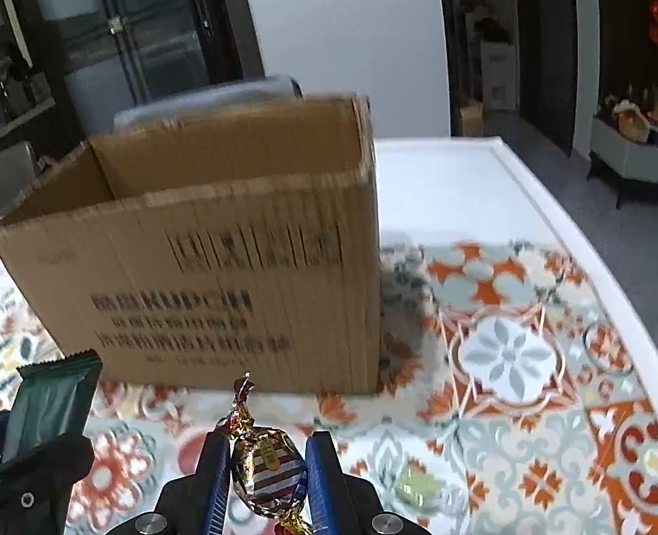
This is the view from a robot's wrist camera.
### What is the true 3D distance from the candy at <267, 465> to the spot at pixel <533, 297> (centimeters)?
28.5 cm

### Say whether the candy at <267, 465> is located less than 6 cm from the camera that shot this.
no

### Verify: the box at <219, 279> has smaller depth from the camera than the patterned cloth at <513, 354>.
yes

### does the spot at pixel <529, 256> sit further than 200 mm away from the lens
yes

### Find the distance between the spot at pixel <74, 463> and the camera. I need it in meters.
0.114 m

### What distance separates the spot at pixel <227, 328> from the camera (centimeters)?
22.5 cm

